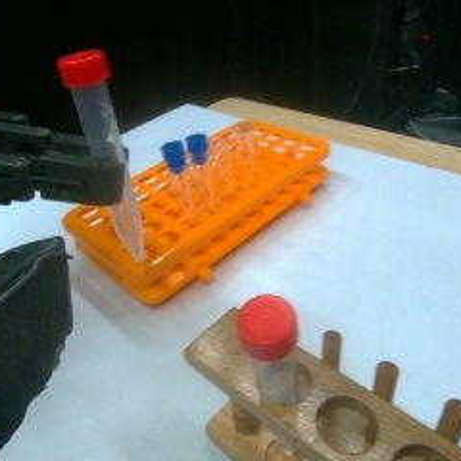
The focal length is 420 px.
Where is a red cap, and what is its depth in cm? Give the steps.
Position in the image: (266, 321)
Edges: (266, 294), (266, 360)
Apparent span = 360 - 294 = 66 px
True span: about 2.2 cm
Depth = focal length * true span / apparent span = 420 * 2.2 / 66 = 14.0 cm
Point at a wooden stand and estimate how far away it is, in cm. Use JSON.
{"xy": [344, 425], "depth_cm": 16.1}
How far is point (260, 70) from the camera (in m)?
1.654
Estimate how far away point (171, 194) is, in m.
0.383
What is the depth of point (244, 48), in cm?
160.0
